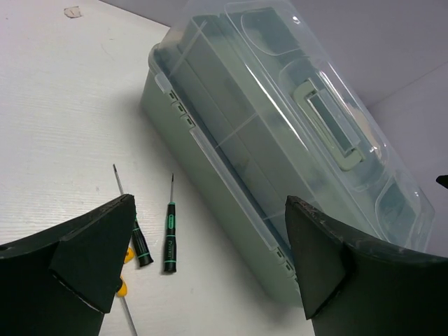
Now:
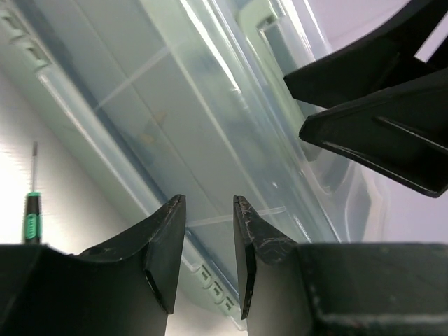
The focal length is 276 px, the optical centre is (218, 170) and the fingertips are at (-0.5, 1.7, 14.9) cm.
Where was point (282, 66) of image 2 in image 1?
[323, 118]
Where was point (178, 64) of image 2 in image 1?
[263, 121]
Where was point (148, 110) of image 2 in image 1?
[246, 145]
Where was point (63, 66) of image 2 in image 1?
[200, 127]
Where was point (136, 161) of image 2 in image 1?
[238, 178]
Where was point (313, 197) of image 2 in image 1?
[348, 194]
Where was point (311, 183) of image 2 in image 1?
[345, 185]
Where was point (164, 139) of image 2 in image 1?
[255, 166]
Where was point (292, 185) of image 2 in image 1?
[333, 188]
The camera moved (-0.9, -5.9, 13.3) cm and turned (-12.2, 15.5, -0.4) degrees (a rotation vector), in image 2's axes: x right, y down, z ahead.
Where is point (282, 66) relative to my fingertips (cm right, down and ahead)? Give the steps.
Same point in image 1: (323, 118)
Lens distortion: small
Corrected for the turn = (323, 118) rotated by (12.2, -15.5, 0.4) degrees = (248, 59)
Disparity in x = 248 - 282 = -34 px
Pixels from centre = 248 - 218 = 30 px
Depth = (focal length · move right - pixels from centre · move ahead) / disparity = (276 · (-0.9) - 30 · 13.3) / (-34) = (-248.4 - 399) / (-34) = -647.4 / (-34) = 19.0 cm
Right of the camera = (x - centre x) · depth / focal length = (282 - 218) · 19.0 / 276 = 4.4 cm
Down from the camera = (y - centre y) · depth / focal length = (66 - 170) · 19.0 / 276 = -7.2 cm
Offset = (right, down, depth) - fingertips = (4.4, -7.2, 19.0) - (-0.5, 1.7, 14.9) = (4.9, -8.9, 4.1) cm
Between the fingers? no
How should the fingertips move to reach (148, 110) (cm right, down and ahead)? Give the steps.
Same point in image 1: (246, 145)
Lens distortion: small
Corrected for the turn = (246, 145) rotated by (12.2, -15.5, 0.4) degrees = (170, 83)
Disparity in y = 83 - 110 = -27 px
Pixels from centre = 83 - 170 = -87 px
Depth = (focal length · move down - pixels from centre · move ahead) / disparity = (276 · (-5.9) - (-87) · 13.3) / (-27) = (-1628.4 - (-1157.1)) / (-27) = -471.3 / (-27) = 17.5 cm
Right of the camera = (x - centre x) · depth / focal length = (148 - 218) · 17.5 / 276 = -4.4 cm
Down from the camera = (y - centre y) · depth / focal length = (110 - 170) · 17.5 / 276 = -3.8 cm
Offset = (right, down, depth) - fingertips = (-4.4, -3.8, 17.5) - (-0.5, 1.7, 14.9) = (-3.9, -5.5, 2.6) cm
Between the fingers? no
